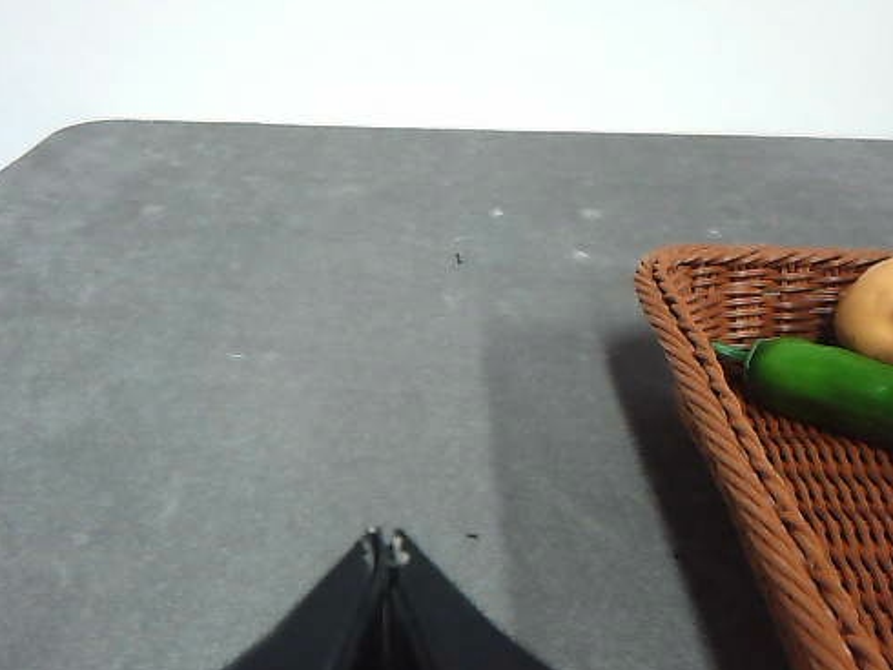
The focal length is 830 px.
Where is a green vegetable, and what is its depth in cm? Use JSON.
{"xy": [831, 388], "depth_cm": 31.1}
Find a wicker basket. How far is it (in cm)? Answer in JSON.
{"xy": [848, 525], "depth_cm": 28.5}
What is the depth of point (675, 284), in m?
0.356
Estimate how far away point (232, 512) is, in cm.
31.2
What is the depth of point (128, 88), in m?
0.732
